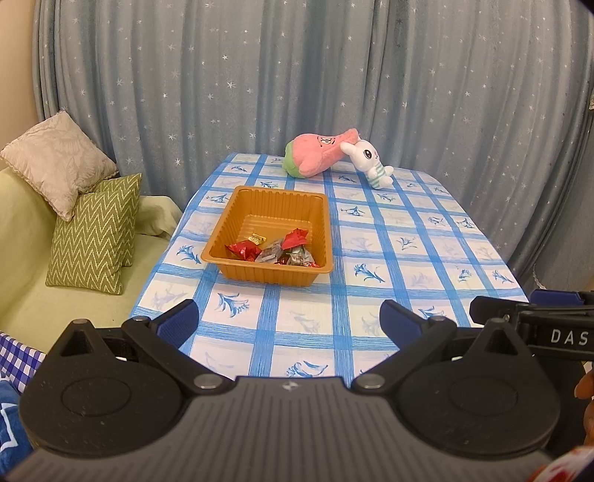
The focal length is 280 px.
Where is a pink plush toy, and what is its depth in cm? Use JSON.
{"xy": [316, 158], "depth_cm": 77.4}
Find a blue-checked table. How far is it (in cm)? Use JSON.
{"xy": [408, 237], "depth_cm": 62.3}
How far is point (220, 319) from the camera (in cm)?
40.5
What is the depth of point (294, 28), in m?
0.766
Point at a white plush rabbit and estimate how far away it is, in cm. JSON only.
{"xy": [366, 159], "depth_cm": 75.6}
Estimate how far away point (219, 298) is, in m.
0.440
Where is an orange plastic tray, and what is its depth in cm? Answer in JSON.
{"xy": [238, 208], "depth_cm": 60.4}
